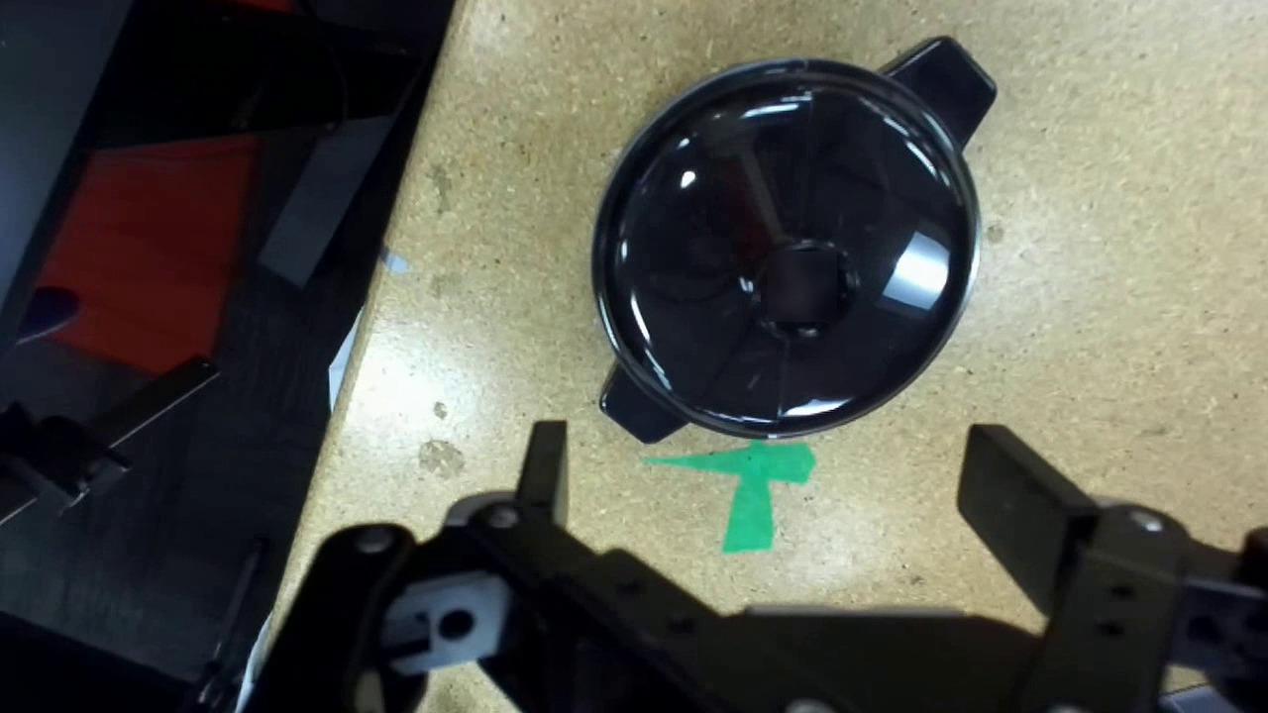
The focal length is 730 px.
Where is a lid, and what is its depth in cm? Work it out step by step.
Pixel: (786, 231)
Edges: (594, 247), (976, 247)
Apparent span = 976 − 594 = 382 px
True span ≈ 11.7 cm
Distance from the camera = focal length × true span ÷ apparent span = 730 × 11.7 ÷ 382 = 22.4 cm
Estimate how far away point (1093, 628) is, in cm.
8.4
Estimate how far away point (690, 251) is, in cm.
22.2
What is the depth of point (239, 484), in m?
1.207
